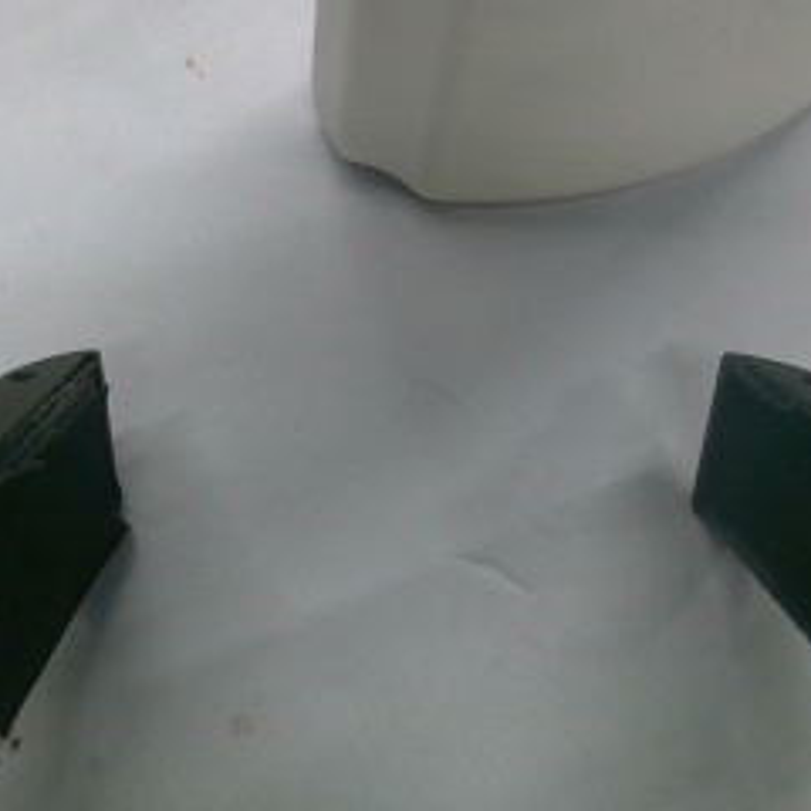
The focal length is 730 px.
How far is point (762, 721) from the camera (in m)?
0.088
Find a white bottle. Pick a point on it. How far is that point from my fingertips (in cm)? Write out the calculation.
Where the fingertips would meet: pixel (428, 447), depth ≈ 11.2 cm
White bottle: pixel (572, 86), depth ≈ 10.0 cm
Forward = object depth - fingertip depth = 10.0 - 11.2 = -1.2 cm
Right of the fingertips ≈ 1.9 cm
Down from the fingertips ≈ -5.0 cm
Total distance = sqrt(forward^2 + right^2 + down^2) = sqrt((-1.2)^2 + 1.9^2 + (-5.0)^2) = 5.5 cm
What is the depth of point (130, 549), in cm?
9.6
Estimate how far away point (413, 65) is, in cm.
9.8
